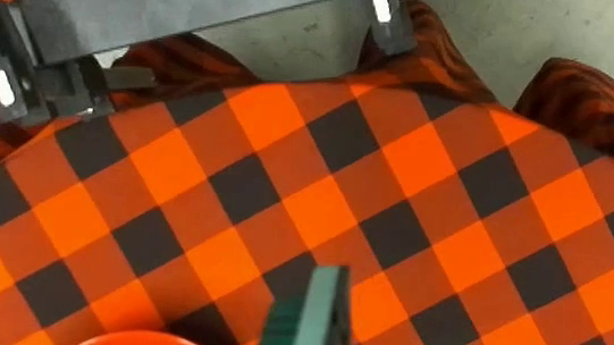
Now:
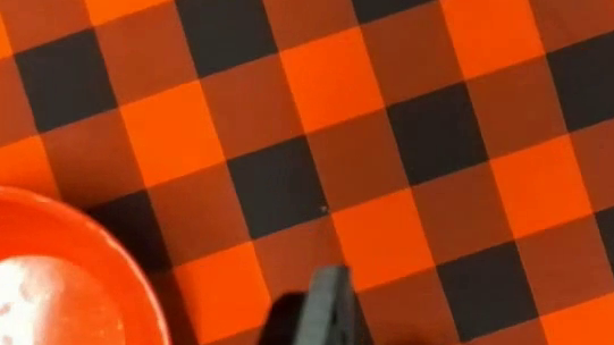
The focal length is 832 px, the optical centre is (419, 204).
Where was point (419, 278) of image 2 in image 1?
[399, 327]
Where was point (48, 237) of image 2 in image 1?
out of view
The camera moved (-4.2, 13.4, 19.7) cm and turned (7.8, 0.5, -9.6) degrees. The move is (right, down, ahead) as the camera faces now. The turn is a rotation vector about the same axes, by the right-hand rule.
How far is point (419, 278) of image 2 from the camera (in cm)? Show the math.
Match in image 1: (399, 327)
Lens distortion: small
With the camera's turn undone = (399, 327) rotated by (-7.8, -0.5, 9.6) degrees = (361, 439)
Parallax in y = 439 - 278 = 161 px
Pixels from centre = 439 - 204 = 235 px
Depth = (focal length * move down - pixels from centre * move ahead) / parallax = (832 * 13.4 - 235 * 19.7) / 161 = (11148.8 - 4629.5) / 161 = 6519.3 / 161 = 40.5 cm
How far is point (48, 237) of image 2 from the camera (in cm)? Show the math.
Match in image 1: out of view, so can't triangulate
Depth by eye ~ 38.6 cm
